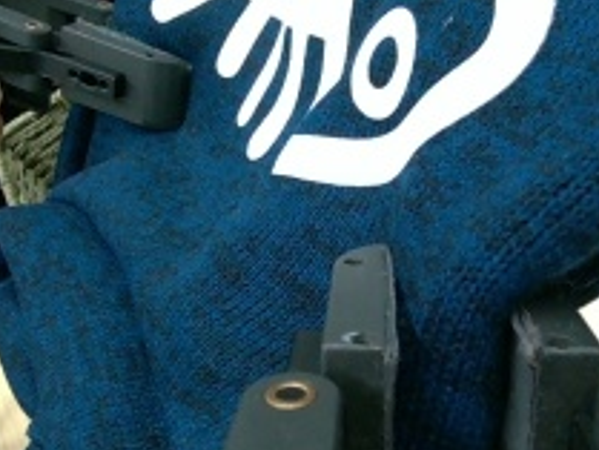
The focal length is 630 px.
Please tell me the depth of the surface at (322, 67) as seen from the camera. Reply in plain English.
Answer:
Looking through the camera, the surface at (322, 67) is about 14.7cm away.
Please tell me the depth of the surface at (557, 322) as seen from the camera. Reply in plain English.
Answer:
Looking through the camera, the surface at (557, 322) is about 7.4cm away.
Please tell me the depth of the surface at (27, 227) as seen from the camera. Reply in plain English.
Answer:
Looking through the camera, the surface at (27, 227) is about 19.5cm away.
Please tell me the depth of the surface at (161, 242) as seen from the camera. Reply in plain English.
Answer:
Looking through the camera, the surface at (161, 242) is about 17.7cm away.
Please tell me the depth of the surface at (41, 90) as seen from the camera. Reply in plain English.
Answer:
Looking through the camera, the surface at (41, 90) is about 22.1cm away.
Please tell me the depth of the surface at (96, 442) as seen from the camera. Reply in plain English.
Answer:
Looking through the camera, the surface at (96, 442) is about 12.9cm away.
